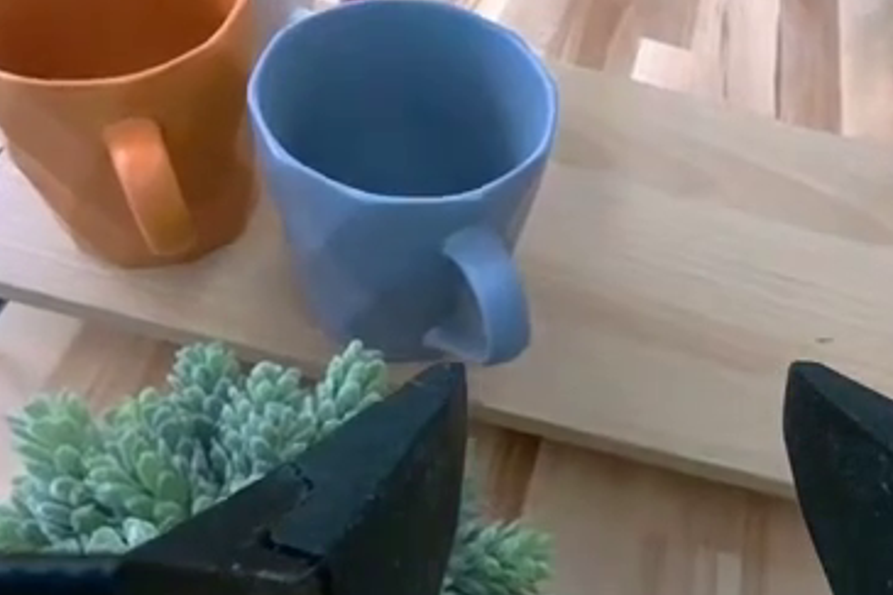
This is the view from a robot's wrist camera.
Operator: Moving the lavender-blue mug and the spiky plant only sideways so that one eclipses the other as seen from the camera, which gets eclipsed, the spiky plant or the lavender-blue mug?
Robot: the lavender-blue mug
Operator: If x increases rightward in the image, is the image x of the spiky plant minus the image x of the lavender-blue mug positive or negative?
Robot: negative
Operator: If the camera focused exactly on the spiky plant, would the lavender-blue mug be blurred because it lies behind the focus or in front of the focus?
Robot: behind the focus
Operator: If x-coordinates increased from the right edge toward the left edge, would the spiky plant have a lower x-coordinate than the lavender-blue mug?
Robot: no
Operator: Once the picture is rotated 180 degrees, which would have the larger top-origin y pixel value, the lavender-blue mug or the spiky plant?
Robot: the lavender-blue mug
